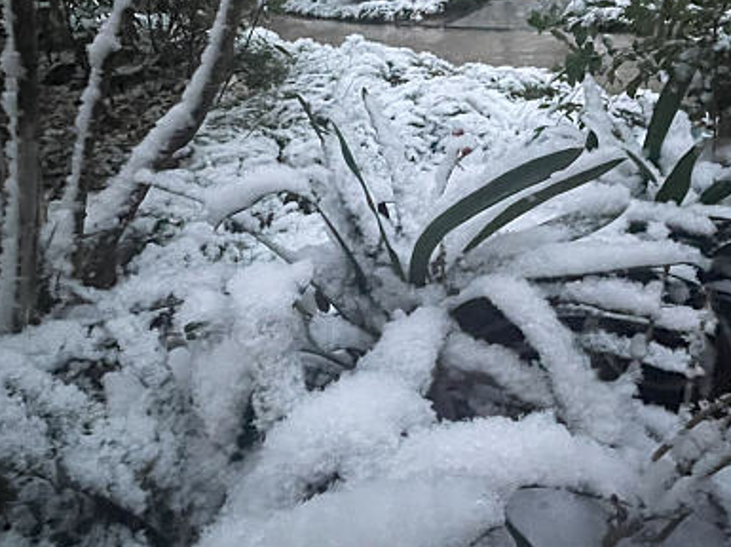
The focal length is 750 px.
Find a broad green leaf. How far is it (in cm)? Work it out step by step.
Pixel: (483, 204)
Endpoints: (409, 264), (580, 147)
Span in pixels = sqrt((580 - 409)**2 + (264 - 147)**2) = 207 px
Physical span ~ 32.5 cm
Distance from the camera = focal length * physical span / span in pixels = 750 * 32.5 / 207 = 117.8 cm
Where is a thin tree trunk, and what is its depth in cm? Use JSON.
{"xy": [198, 84], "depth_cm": 139.7}
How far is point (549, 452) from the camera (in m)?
0.900
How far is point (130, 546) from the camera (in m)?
0.892
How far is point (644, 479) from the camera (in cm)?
91.0
